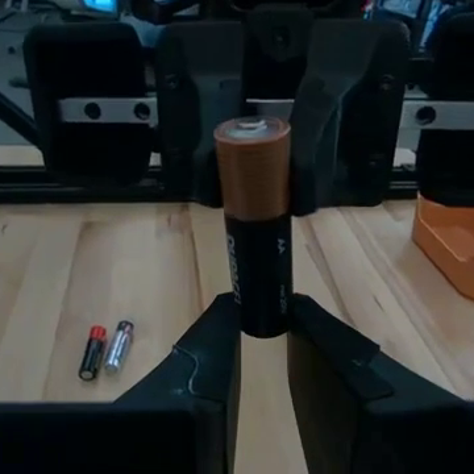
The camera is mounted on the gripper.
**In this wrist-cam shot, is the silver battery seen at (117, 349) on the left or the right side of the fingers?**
left

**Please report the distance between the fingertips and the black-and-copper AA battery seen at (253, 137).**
roughly 0.046 m

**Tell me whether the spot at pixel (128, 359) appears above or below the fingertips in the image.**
below

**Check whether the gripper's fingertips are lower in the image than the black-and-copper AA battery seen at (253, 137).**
yes

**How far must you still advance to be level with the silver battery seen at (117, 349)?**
roughly 0.208 m

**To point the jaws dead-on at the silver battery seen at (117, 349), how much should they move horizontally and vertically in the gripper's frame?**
0.094 m to the left, 0.157 m down

